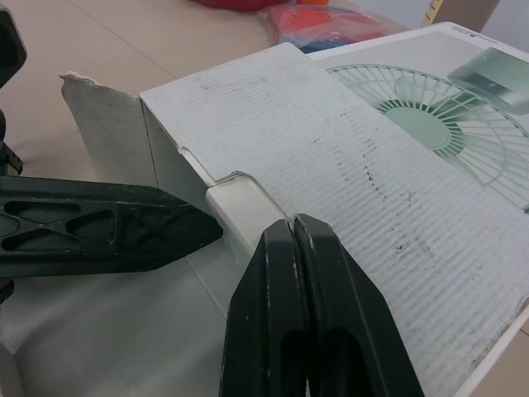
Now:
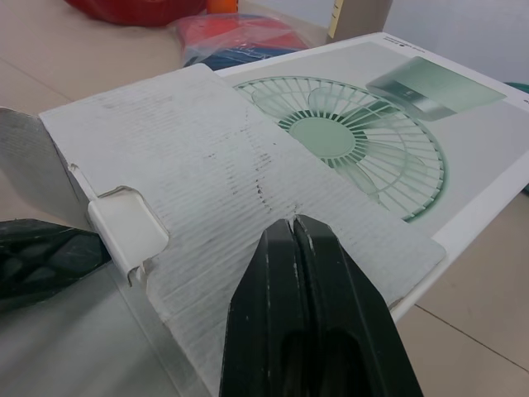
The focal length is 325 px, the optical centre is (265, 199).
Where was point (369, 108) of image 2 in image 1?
[457, 100]
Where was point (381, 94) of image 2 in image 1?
[465, 86]
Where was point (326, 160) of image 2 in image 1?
[430, 149]
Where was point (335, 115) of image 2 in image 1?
[424, 106]
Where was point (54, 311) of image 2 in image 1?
[136, 287]
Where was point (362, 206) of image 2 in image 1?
[476, 198]
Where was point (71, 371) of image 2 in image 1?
[159, 347]
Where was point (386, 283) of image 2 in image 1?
[517, 277]
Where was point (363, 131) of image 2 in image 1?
[456, 123]
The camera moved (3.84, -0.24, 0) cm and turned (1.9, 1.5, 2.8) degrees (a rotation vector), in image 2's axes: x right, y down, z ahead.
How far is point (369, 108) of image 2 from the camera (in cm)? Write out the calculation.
Same point in image 1: (457, 100)
Lens distortion: small
Without the rotation = (457, 100) rotated by (-1.9, -1.5, -2.8) degrees = (439, 104)
Parallax in x = 439 - 369 = 70 px
Pixels from centre = 439 - 265 = 174 px
Depth = (focal length * move right - pixels from centre * move ahead) / parallax = (325 * 3.84 - 174 * 0) / 70 = (1248 - 0) / 70 = 1248 / 70 = 17.8 cm
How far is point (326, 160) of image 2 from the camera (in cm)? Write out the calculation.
Same point in image 1: (430, 149)
Lens distortion: small
Without the rotation = (430, 149) rotated by (-1.9, -1.5, -2.8) degrees = (416, 153)
Parallax in x = 416 - 326 = 90 px
Pixels from centre = 416 - 265 = 151 px
Depth = (focal length * move right - pixels from centre * move ahead) / parallax = (325 * 3.84 - 151 * 0) / 90 = (1248 - 0) / 90 = 1248 / 90 = 13.9 cm
